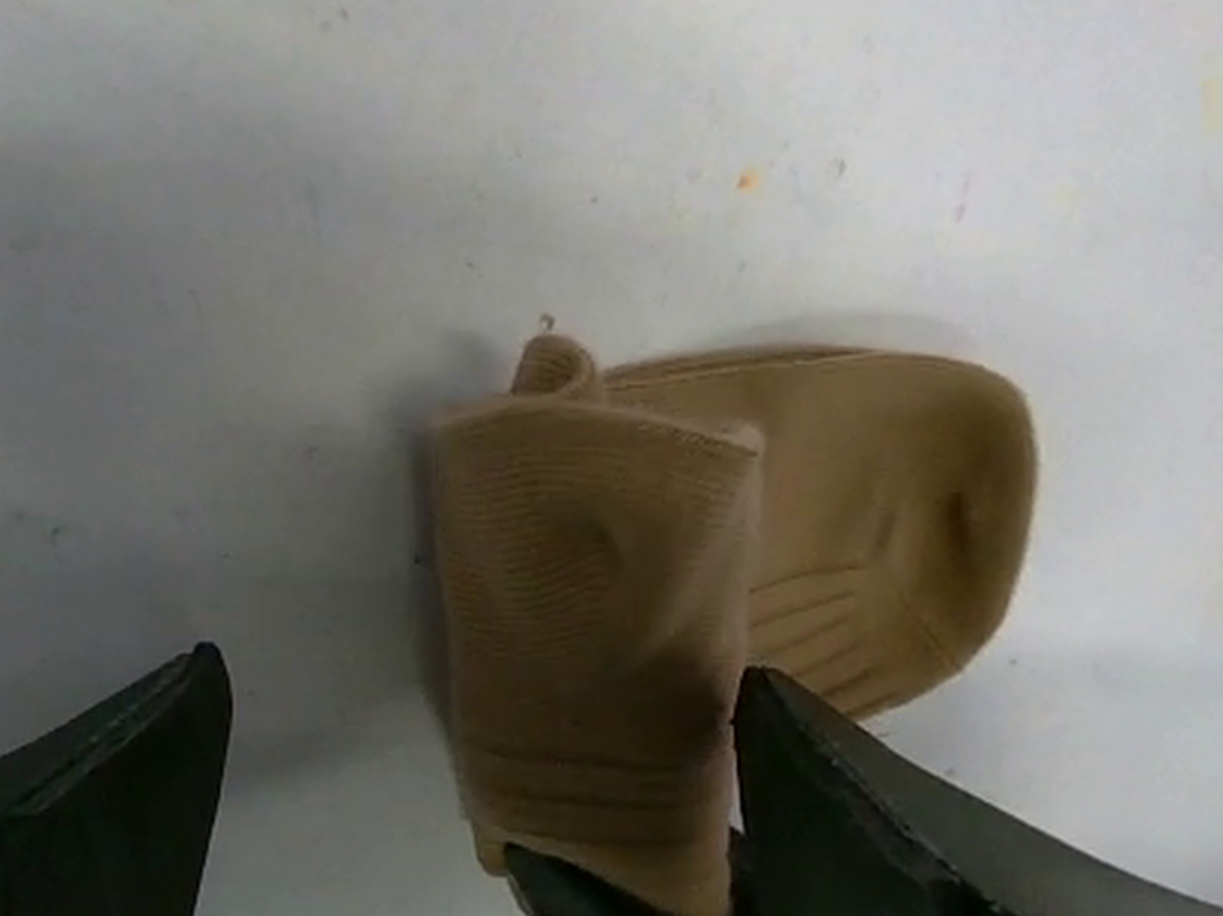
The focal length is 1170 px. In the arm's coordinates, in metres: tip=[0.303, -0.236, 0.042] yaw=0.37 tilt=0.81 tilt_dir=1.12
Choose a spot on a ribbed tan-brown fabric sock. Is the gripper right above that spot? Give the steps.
Ribbed tan-brown fabric sock: at (595, 523)
Where the gripper would land: (360, 606)
Error right in the image ≈ 0.015 m
Error up in the image ≈ 0.020 m
Image right, in the arm's axes = (cos(yaw), sin(yaw)) = (cos(0.37), sin(0.37)) = (0.932, 0.362)
Image up, in the arm's axes = (-sin(yaw), cos(yaw)) = (-0.362, 0.932)
Move = error right × image right + error up × image up = 0.015 × (0.932, 0.362) + 0.020 × (-0.362, 0.932) = (0.007, 0.024) m
Target = tip + move = (0.303, -0.236) + (0.007, 0.024) = (0.310, -0.212) m
Distance to move = √(0.007² + 0.024²) = 0.025 m
Lined up (within 0.02 m)? 0.025 ≥ 0.02, so no
